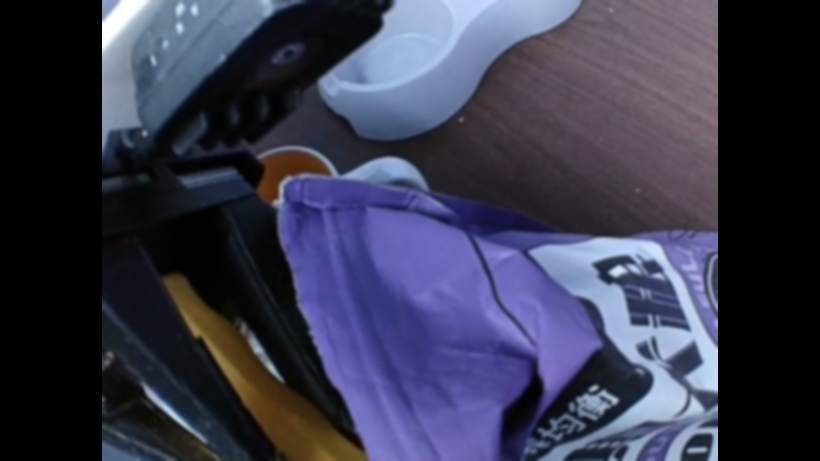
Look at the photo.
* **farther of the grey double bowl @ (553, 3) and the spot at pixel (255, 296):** grey double bowl @ (553, 3)
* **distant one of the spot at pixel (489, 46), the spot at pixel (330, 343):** spot at pixel (489, 46)
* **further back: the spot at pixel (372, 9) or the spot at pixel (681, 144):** spot at pixel (681, 144)
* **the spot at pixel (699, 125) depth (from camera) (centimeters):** 35.0
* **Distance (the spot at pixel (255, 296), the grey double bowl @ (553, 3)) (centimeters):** 41.1
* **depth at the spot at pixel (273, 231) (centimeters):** 13.8
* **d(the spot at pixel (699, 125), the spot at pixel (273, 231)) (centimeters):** 36.2
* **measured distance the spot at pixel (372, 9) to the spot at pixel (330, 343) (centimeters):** 6.0
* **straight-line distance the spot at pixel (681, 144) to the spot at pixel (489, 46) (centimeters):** 19.1
